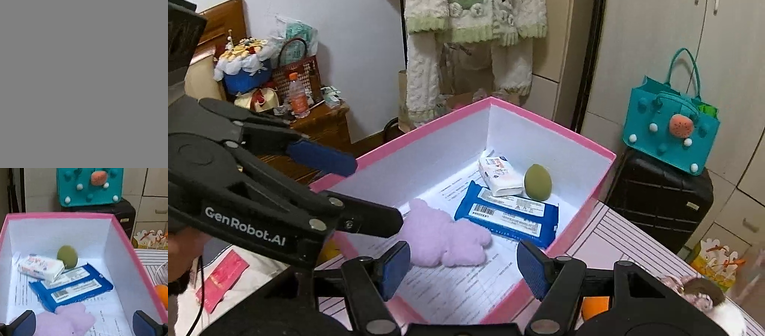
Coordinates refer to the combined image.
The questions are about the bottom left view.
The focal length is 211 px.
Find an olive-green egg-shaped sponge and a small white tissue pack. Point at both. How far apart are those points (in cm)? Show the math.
Olive-green egg-shaped sponge: at (67, 256), depth ~ 40.1 cm
Small white tissue pack: at (40, 267), depth ~ 37.7 cm
Gap in the image plane ~ 5.3 cm
Depth gap = 40.1 - 37.7 = 2.4 cm
Total distance = sqrt(gap in the image plane**2 + depth gap**2) = sqrt(5.3**2 + 2.4**2) = 5.8 cm
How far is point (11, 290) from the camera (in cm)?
36.4
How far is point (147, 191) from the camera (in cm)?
118.0
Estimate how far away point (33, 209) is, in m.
1.088
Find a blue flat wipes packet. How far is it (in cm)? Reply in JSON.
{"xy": [71, 287], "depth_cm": 36.3}
